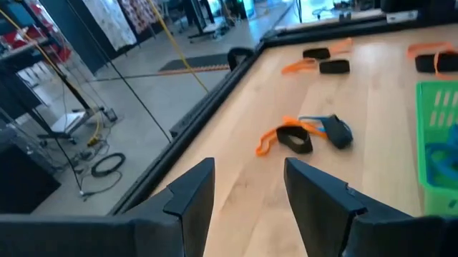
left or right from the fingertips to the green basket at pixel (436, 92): right
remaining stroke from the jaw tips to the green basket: 15 centimeters
